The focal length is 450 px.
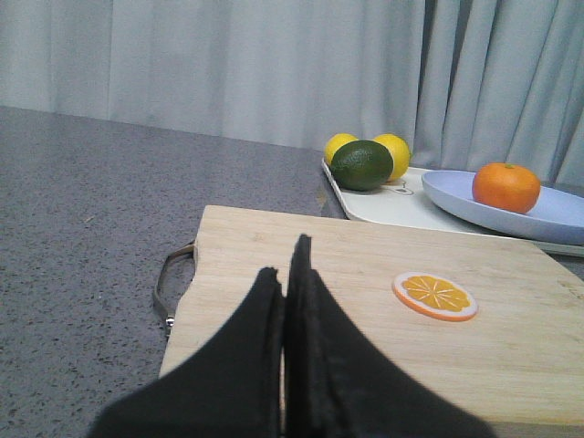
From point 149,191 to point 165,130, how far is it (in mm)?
306

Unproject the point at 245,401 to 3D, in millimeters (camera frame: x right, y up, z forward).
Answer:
(-6, -27, 61)

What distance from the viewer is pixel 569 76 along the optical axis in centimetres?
80.1

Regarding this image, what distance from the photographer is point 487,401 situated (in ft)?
0.740

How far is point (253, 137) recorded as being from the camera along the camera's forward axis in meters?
0.778

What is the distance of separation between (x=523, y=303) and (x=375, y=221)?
7.13 inches

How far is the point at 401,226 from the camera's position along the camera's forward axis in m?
0.441

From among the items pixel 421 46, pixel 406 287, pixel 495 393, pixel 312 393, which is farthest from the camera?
pixel 421 46

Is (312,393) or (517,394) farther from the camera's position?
(517,394)

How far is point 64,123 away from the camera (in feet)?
2.263

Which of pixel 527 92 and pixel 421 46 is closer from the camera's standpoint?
pixel 421 46

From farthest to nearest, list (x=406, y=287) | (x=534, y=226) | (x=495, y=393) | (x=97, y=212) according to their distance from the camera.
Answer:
(x=534, y=226) > (x=97, y=212) > (x=406, y=287) > (x=495, y=393)

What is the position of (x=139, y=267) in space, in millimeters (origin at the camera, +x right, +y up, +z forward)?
(-110, -49, 321)

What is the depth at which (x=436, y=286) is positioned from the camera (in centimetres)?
32.5

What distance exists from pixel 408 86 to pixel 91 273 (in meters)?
0.601

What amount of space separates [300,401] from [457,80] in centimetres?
78.6

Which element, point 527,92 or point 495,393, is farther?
point 527,92

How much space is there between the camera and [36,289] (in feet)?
0.912

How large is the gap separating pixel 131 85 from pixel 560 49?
2.368 feet

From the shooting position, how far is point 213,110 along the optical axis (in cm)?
75.5

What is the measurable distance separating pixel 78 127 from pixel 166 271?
45.4cm

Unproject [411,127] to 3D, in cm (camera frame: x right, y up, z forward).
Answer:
(20.6, 12.4, 77.6)

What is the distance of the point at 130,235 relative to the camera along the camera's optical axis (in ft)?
1.205
